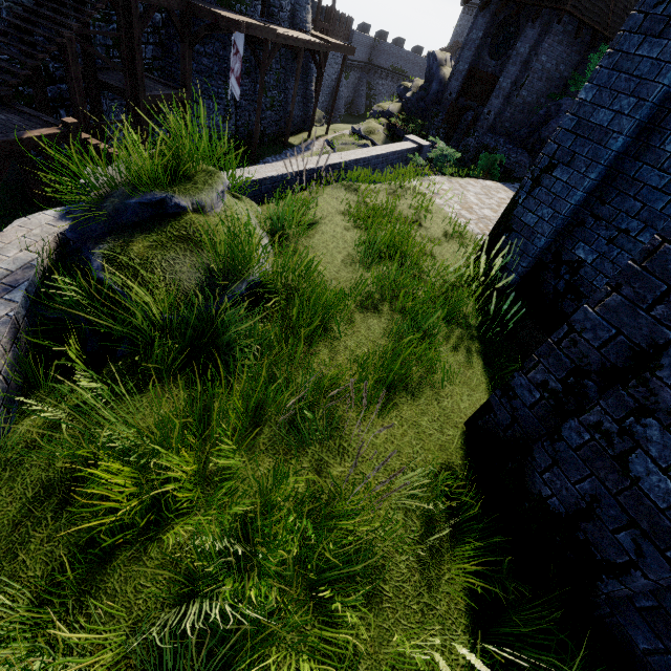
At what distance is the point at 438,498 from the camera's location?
280 centimetres

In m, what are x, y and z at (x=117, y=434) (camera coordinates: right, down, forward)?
(-1.61, 0.73, 2.48)

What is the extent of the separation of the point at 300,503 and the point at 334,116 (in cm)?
4870

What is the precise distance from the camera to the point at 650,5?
4.04 m

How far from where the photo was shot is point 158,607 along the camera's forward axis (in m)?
1.96

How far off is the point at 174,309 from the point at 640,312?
3.57m

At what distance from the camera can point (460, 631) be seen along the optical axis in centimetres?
228

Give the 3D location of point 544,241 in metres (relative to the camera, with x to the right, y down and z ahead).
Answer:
(3.36, -1.51, 5.39)

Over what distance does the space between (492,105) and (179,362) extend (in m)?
23.0

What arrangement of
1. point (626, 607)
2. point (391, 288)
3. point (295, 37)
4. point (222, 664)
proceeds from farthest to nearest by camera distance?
point (295, 37), point (391, 288), point (626, 607), point (222, 664)

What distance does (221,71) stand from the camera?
17047 mm

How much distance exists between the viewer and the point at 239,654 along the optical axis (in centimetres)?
186

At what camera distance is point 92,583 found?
1.98 meters

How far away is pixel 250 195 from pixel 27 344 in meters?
4.93

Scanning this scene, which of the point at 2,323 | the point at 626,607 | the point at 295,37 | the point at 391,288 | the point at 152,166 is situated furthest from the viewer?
the point at 295,37

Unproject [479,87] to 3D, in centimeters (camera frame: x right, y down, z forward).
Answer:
(854, -1469, 1988)

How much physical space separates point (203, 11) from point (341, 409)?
1774 cm

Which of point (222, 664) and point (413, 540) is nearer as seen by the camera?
point (222, 664)

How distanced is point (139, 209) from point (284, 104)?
2535 cm

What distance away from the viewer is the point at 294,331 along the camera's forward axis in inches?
147

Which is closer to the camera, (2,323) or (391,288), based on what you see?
(2,323)

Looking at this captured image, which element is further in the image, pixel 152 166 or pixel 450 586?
pixel 152 166

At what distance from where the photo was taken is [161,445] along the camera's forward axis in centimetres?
245
